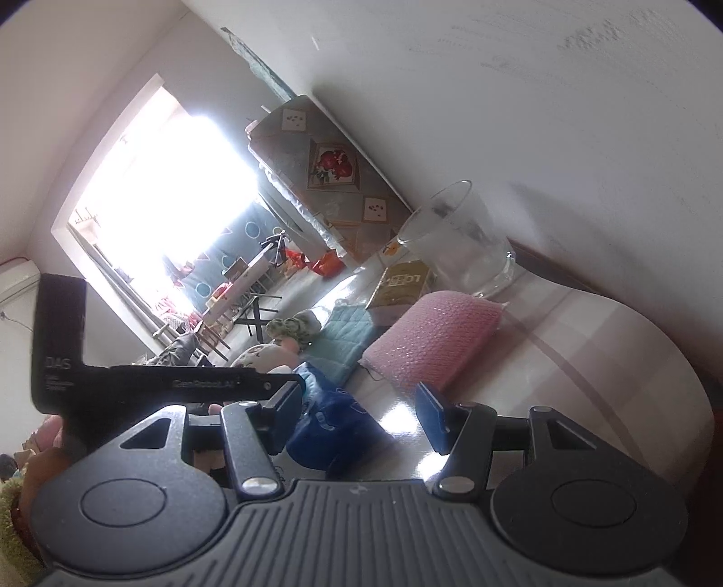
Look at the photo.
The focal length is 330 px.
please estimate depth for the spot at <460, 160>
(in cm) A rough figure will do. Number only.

27

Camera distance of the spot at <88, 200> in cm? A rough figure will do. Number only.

268

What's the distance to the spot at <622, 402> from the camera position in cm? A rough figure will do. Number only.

10

